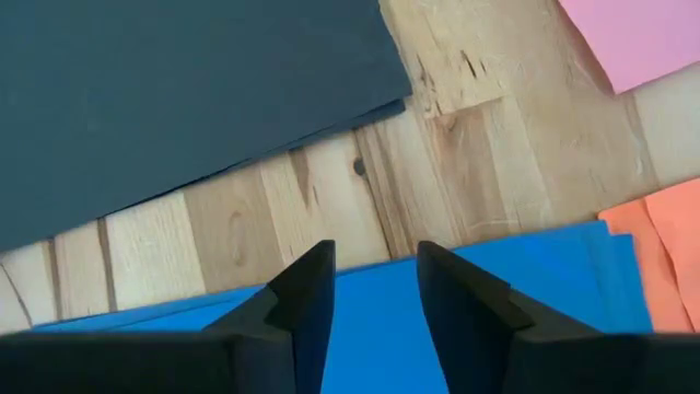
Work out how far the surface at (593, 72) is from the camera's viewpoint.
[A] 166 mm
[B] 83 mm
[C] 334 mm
[A] 166 mm
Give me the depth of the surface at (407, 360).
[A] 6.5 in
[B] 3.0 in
[A] 6.5 in
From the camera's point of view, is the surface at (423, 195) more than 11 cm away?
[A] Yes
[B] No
[A] Yes
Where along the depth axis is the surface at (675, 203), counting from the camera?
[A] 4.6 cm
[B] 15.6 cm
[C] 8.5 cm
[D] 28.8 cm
[B] 15.6 cm
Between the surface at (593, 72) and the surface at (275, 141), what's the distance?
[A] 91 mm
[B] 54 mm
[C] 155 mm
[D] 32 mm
[C] 155 mm
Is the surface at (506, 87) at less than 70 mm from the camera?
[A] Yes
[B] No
[B] No
